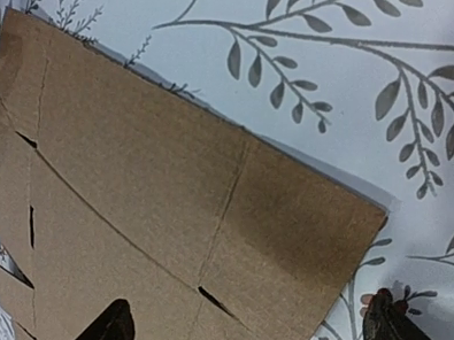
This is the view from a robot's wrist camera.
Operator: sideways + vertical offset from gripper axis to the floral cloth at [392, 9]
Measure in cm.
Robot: Move 3.3 centimetres to the right and 7.4 centimetres up.
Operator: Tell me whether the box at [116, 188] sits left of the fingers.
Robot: yes
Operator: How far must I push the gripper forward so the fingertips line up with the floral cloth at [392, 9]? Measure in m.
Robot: Close to 0.023 metres.
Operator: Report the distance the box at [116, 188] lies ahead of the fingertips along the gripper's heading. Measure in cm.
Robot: I'd say 5.3 centimetres.
